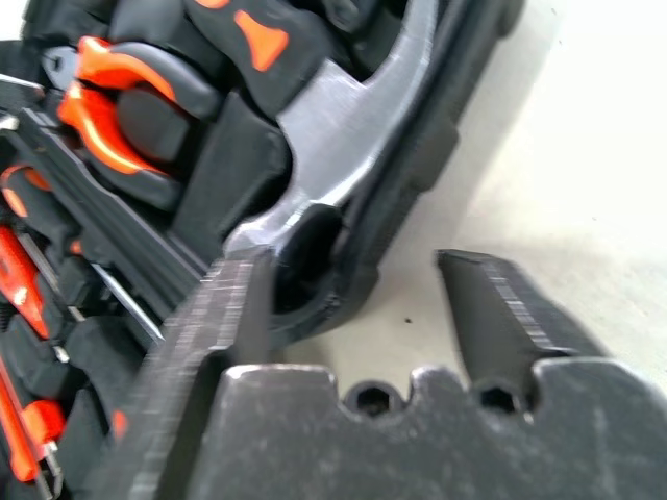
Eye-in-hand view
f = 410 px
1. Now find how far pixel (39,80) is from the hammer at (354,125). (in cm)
That's roughly 19.6 centimeters.
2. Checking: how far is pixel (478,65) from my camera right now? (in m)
Its depth is about 0.101 meters.
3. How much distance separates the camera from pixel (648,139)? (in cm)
It's about 9.7 centimeters away.
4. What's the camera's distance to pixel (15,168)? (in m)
Roughly 0.211 meters.
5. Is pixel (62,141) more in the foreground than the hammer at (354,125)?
No
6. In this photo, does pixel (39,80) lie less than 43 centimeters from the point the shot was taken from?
Yes
